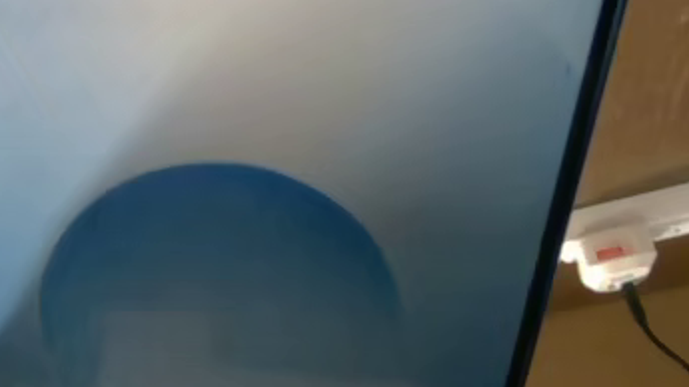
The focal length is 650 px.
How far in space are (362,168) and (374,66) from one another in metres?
0.011

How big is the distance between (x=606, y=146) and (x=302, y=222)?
1.333 feet

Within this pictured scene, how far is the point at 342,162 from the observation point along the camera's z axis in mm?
70

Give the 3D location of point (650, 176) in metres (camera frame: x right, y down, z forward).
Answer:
(0.214, -0.011, 0.504)

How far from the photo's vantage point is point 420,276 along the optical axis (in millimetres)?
76

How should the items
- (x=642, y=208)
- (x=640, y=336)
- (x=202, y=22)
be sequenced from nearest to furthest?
(x=202, y=22), (x=642, y=208), (x=640, y=336)

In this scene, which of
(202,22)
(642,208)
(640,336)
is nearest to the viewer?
(202,22)

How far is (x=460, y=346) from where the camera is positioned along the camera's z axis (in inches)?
3.15

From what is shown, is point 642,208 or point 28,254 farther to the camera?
point 642,208

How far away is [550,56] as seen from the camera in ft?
0.224

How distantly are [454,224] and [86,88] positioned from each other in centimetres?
4.2

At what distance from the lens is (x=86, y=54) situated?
6.2 cm

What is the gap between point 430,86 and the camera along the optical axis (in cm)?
6.8

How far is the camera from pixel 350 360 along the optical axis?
0.261 ft

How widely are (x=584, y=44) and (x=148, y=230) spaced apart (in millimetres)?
48

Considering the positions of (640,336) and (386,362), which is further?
(640,336)

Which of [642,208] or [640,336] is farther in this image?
[640,336]

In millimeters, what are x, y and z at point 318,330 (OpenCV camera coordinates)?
(-3, 16, 77)

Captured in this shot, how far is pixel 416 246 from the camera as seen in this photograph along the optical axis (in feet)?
0.244

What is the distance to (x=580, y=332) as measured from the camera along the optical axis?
2.936 ft

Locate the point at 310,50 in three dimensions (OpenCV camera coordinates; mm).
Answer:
(-4, -14, 65)
